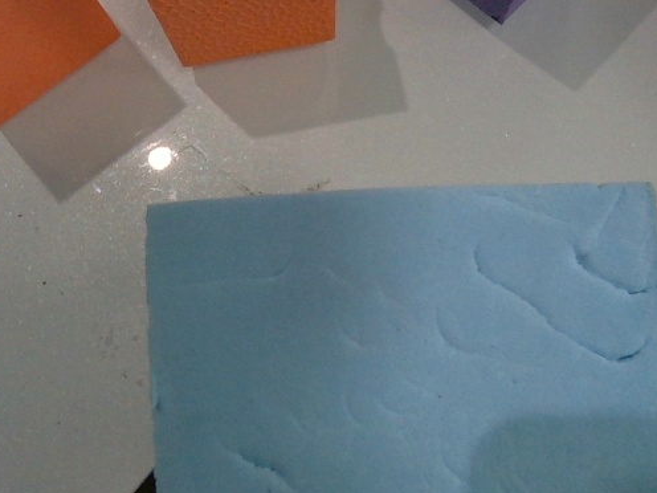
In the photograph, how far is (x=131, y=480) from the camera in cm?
17.5

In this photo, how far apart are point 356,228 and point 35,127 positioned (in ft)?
0.603

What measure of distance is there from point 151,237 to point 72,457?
0.498 feet

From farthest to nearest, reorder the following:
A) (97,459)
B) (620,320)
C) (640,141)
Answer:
1. (640,141)
2. (97,459)
3. (620,320)

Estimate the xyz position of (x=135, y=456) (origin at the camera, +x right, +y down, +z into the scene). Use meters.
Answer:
(-0.065, 0.071, 0.177)

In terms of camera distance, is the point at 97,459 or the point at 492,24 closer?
the point at 97,459

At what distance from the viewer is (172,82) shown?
20.2cm

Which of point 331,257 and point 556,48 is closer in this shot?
point 331,257

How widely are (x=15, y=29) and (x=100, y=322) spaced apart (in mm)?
100

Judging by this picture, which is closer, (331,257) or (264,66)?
(331,257)

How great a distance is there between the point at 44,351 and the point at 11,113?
0.090 meters

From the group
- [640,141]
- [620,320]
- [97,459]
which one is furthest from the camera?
[640,141]

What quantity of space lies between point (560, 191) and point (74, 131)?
7.36 inches

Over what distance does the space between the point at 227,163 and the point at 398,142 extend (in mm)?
64

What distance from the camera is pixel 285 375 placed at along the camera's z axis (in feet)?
0.194

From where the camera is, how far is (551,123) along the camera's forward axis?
198 mm

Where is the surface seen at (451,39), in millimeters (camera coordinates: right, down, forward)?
(47, -80, 205)

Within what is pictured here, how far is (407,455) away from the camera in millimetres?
58

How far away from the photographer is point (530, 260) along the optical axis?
61 mm

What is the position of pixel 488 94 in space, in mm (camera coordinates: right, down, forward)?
(60, -57, 201)

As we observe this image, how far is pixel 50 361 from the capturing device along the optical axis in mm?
183

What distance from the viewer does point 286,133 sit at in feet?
0.648

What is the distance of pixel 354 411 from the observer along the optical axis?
0.059 meters
